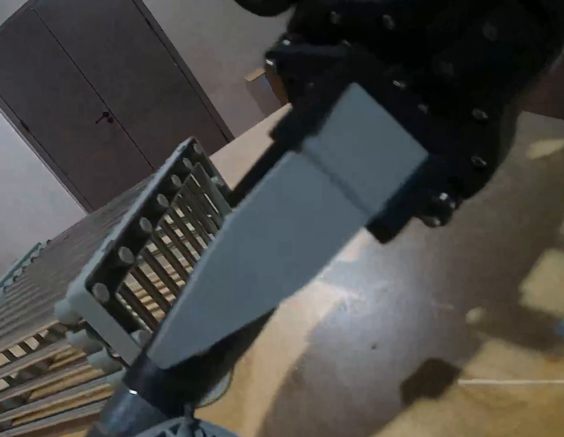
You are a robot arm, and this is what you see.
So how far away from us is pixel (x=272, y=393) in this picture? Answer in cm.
19.8
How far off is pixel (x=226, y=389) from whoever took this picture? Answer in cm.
21.5
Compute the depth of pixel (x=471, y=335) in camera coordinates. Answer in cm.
17.5
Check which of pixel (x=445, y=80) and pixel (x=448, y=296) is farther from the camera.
pixel (x=448, y=296)
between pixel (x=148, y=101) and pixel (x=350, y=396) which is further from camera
pixel (x=148, y=101)
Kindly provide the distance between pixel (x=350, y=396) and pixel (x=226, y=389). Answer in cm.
7.1
